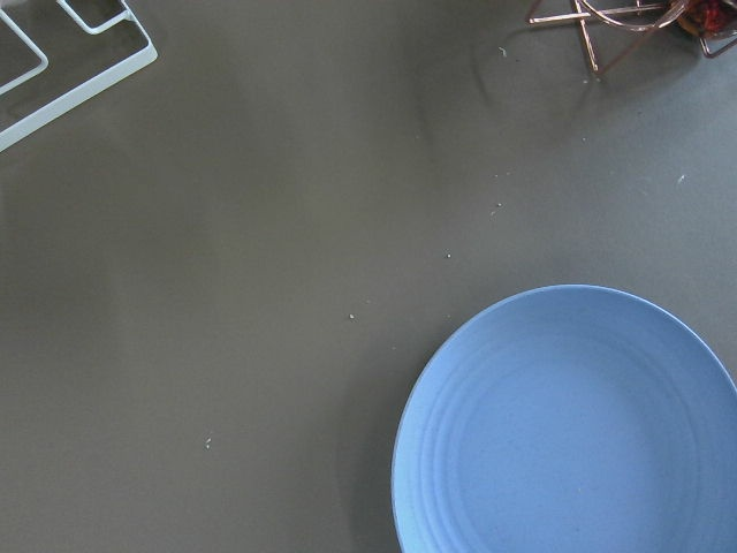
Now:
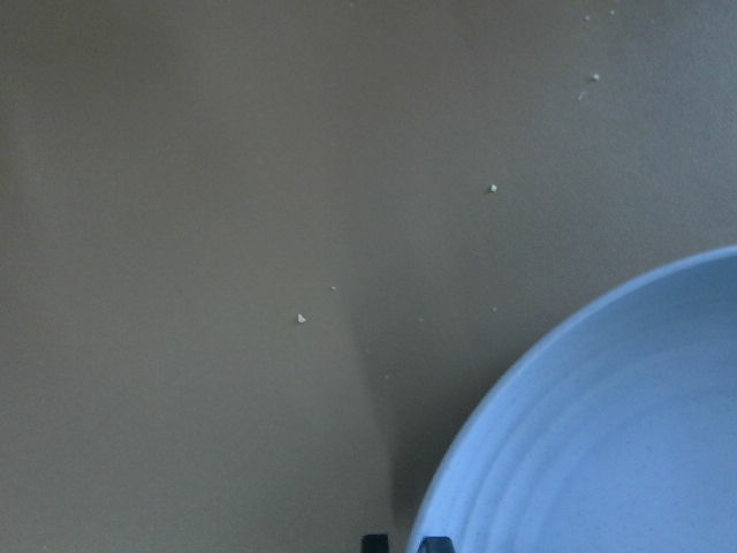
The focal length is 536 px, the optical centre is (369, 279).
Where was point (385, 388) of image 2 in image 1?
[392, 355]
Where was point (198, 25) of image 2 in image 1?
[305, 168]
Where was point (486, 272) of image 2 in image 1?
[444, 297]
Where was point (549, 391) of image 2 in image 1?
[474, 355]
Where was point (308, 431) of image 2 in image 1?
[352, 375]
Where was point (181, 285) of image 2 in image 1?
[290, 297]
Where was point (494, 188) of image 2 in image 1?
[449, 255]
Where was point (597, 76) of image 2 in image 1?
[500, 203]
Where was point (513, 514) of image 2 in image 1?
[456, 419]
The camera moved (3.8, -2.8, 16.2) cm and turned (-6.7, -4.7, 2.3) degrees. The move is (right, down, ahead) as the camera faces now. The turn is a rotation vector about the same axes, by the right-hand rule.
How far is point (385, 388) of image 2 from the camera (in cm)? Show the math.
Match in image 1: (392, 355)
Lens distortion: small
With the camera's turn undone = (392, 355) rotated by (6.7, 4.7, -2.3) degrees = (438, 290)
Shift in y = 290 - 388 = -98 px
Pixels from centre = 290 - 279 = 11 px
Depth = (focal length * move down - pixels from centre * move ahead) / shift = (536 * (-2.8) - 11 * 16.2) / (-98) = (-1500.8 - 178.2) / (-98) = -1679 / (-98) = 17.1 cm
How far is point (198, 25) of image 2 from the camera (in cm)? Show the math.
Match in image 1: (305, 168)
Lens distortion: small
With the camera's turn undone = (305, 168) rotated by (6.7, 4.7, -2.3) degrees = (342, 104)
Shift in x = 342 - 198 = 144 px
Pixels from centre = 342 - 369 = -27 px
Depth = (focal length * move right - pixels from centre * move ahead) / shift = (536 * 3.8 - (-27) * 16.2) / 144 = (2036.8 - (-437.4)) / 144 = 2474.2 / 144 = 17.2 cm
